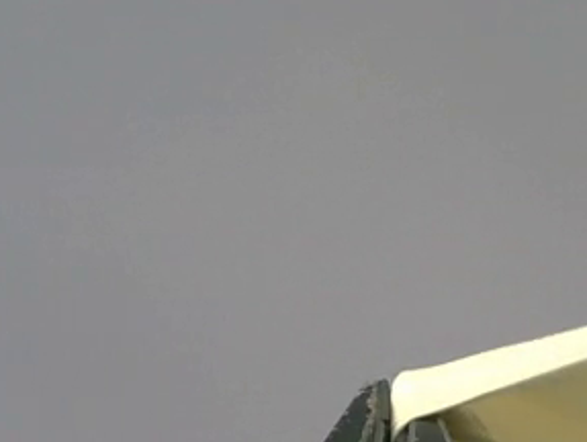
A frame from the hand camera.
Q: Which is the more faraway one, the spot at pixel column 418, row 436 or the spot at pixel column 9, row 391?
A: The spot at pixel column 9, row 391
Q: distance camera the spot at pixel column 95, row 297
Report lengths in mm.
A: 574mm
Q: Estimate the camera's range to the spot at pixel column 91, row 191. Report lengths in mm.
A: 572mm
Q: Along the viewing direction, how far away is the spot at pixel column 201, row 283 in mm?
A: 583mm
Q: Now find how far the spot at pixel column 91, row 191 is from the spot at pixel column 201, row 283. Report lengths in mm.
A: 95mm
